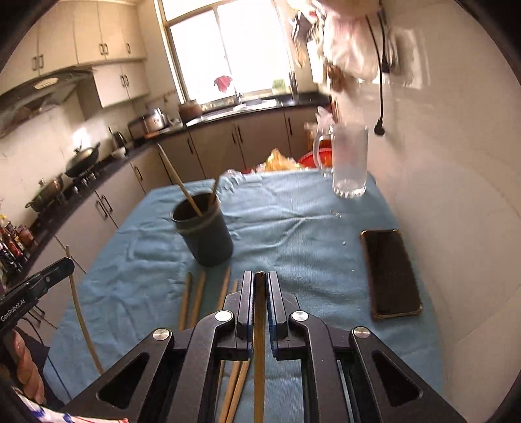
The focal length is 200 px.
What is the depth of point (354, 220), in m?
0.348
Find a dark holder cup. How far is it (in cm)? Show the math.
Location: (207, 237)
Edges: (184, 240), (224, 221)
Apparent span = sqrt((224 - 184)**2 + (240 - 221)**2) = 44 px
Real span ~ 7.0 cm
Distance = focal length * real span / apparent span = 200 * 7.0 / 44 = 31.8 cm
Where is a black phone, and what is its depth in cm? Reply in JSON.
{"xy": [393, 288], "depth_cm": 22.0}
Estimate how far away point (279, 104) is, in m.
1.270
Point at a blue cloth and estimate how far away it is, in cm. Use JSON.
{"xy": [286, 221], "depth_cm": 38.5}
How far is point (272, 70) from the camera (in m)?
1.483
